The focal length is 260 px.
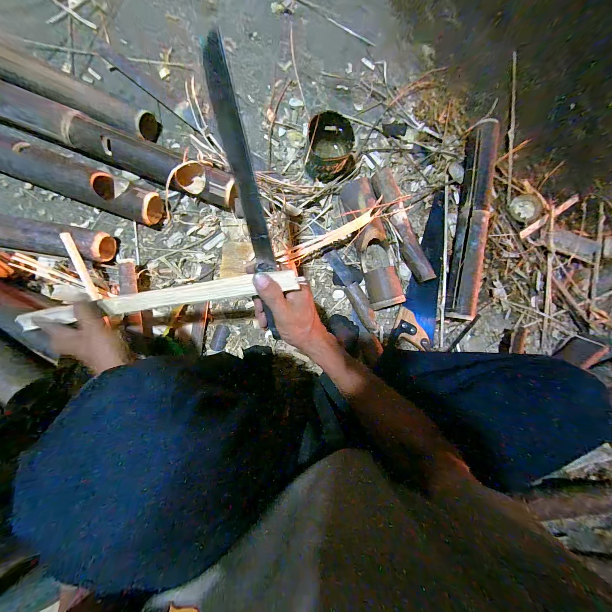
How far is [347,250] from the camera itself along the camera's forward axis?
2.150 ft

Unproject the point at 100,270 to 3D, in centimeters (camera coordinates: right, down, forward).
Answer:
(-46.5, -8.1, 59.4)

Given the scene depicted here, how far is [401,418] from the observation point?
51.8 centimetres

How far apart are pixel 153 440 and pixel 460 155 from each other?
0.961m

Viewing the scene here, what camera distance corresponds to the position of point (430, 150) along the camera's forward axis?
2.167 ft

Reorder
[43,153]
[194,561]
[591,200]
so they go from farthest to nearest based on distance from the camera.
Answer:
1. [591,200]
2. [43,153]
3. [194,561]

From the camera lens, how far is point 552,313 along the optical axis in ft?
2.309

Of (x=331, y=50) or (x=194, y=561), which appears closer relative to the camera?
(x=194, y=561)

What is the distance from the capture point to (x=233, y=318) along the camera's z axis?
0.635 m

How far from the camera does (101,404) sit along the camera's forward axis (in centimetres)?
47.0

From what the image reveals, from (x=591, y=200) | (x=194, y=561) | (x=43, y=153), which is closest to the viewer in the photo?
(x=194, y=561)

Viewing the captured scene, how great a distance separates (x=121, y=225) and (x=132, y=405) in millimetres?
398

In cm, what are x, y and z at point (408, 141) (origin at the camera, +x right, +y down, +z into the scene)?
(25.8, -41.3, 65.8)

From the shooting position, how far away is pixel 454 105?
677mm

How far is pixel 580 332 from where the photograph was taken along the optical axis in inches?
27.59

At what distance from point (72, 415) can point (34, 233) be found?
1.163 ft

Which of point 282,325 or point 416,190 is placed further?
point 416,190

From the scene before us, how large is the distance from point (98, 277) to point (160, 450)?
0.398m

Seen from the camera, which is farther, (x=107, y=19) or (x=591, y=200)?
(x=591, y=200)

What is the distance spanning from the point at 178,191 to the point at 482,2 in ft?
2.887

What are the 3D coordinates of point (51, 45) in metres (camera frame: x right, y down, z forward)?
(-0.558, -0.570, 0.574)

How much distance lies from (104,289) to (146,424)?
309 mm

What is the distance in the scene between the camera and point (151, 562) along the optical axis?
43.5 centimetres
